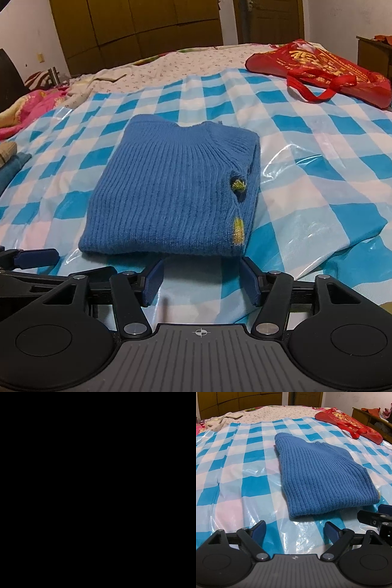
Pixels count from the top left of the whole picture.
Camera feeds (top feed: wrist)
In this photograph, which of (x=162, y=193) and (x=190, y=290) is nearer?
(x=190, y=290)

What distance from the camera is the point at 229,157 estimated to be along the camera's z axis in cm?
23.1

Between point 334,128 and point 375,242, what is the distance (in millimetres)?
252

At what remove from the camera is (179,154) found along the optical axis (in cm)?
25.1

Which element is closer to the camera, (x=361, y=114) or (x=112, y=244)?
(x=112, y=244)

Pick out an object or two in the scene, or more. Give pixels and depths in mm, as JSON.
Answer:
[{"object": "folded sweater", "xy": [171, 196], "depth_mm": 201}]

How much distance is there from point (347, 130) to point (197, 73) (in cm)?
54.4

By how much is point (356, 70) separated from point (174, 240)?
0.80 metres

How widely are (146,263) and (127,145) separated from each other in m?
0.16

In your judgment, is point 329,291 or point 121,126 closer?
point 329,291

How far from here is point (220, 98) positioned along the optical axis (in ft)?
1.49

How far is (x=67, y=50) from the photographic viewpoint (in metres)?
1.75

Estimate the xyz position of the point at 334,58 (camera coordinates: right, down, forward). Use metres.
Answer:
(0.457, -0.472, 0.546)

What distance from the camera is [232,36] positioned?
7.054 ft

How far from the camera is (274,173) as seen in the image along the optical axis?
25.5 centimetres

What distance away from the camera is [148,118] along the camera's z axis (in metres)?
0.34

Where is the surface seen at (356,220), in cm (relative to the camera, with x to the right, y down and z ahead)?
(13.2, 1.8, 15.1)

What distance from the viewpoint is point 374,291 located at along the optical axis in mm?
82
